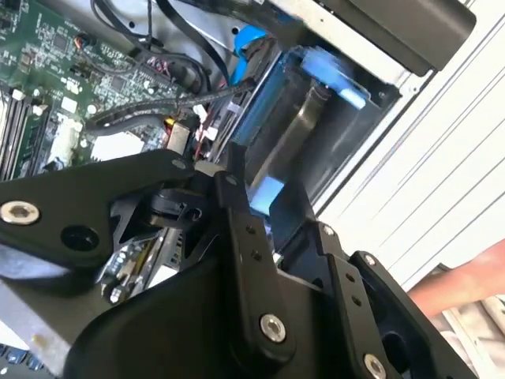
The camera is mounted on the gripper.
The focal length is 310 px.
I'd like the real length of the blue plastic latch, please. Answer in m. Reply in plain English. About 0.043 m, I think.
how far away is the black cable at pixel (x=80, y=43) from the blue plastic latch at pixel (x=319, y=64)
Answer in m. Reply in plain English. Around 0.228 m.
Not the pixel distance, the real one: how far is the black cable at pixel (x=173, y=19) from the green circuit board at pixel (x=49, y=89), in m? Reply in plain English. Close to 0.191 m.
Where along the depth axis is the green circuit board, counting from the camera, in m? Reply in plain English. About 0.308 m from the camera.
